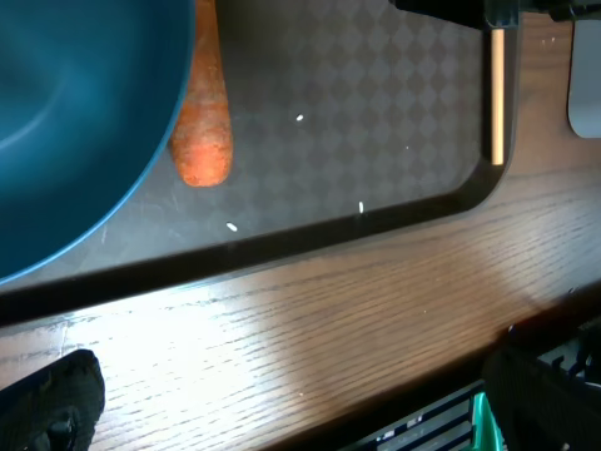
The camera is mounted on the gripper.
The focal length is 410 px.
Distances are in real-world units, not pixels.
The distance of pixel (493, 276) from pixel (582, 281) is about 12.0 centimetres.
The z-distance from the camera to pixel (529, 407) is 7.8 centimetres.
From the lens, pixel (35, 227) is about 15.7 centimetres away.
